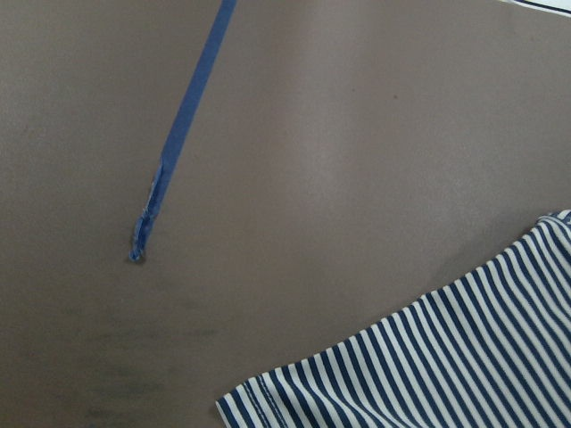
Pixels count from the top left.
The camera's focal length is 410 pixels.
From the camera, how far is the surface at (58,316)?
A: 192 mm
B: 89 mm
A
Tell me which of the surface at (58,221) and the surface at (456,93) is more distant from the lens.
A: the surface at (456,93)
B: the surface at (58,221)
A
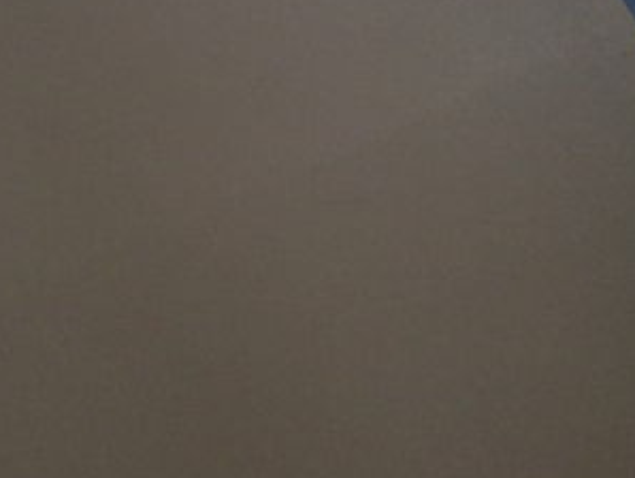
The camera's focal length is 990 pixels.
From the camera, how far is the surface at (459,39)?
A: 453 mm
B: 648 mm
A
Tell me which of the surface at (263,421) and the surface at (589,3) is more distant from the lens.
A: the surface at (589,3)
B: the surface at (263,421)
A
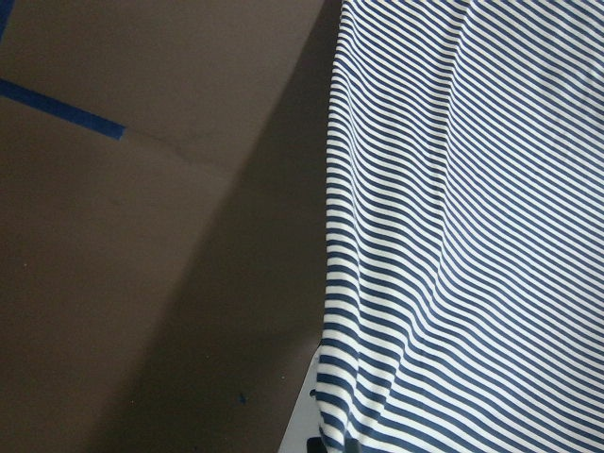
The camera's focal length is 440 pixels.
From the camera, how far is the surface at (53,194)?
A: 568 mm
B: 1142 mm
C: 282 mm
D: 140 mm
C
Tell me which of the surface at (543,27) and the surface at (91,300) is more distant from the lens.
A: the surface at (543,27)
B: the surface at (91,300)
A
